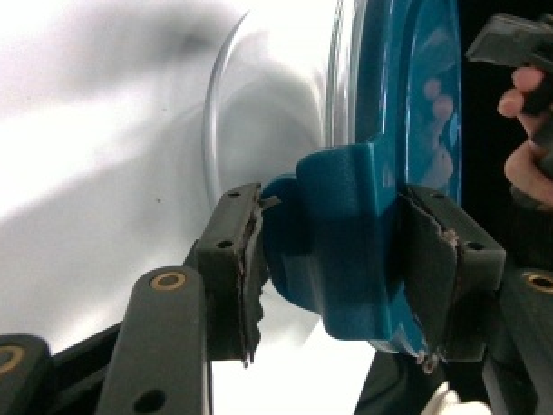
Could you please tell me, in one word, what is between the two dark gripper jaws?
Lid
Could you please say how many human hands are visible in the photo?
One human hand is visible.
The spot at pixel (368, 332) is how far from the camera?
100 millimeters
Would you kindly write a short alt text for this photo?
A dark gripper grasps the tab of a blue lid on a clear container.
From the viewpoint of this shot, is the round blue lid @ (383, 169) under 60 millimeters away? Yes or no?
no
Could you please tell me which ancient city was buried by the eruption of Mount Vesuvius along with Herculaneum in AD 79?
Pompeii
